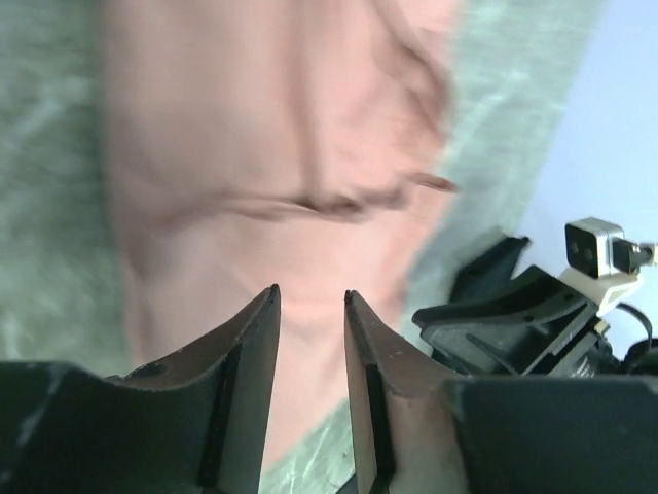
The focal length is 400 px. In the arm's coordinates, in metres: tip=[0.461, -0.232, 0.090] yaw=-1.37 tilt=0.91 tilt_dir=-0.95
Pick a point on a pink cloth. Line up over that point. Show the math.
Pink cloth: at (275, 143)
Where the gripper would land: (212, 241)
Gap right in the image ~ 0.037 m
Gap up in the image ~ 0.037 m
Image right, in the arm's axes = (cos(yaw), sin(yaw)) = (cos(-1.37), sin(-1.37)) = (0.199, -0.980)
Image up, in the arm's axes = (-sin(yaw), cos(yaw)) = (0.980, 0.199)
Move = gap right * image right + gap up * image up = 0.037 * (0.199, -0.980) + 0.037 * (0.980, 0.199) = (0.044, -0.029) m
New position = tip + move = (0.461, -0.232) + (0.044, -0.029) = (0.505, -0.261) m
Distance to move = sqrt(0.044**2 + (-0.029)**2) = 0.053 m
Already lined up (within 0.02 m)? 0.053 >= 0.02, so no
